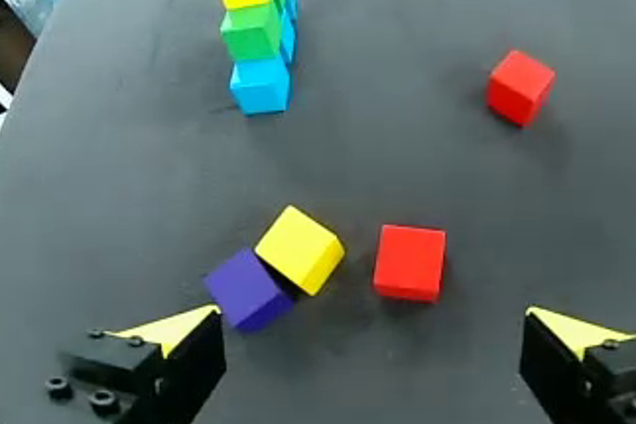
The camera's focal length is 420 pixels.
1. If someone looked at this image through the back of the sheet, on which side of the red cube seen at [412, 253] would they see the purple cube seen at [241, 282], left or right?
right
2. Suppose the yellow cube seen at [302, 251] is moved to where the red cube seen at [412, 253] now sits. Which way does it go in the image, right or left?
right
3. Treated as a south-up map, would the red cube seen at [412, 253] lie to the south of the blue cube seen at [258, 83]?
no
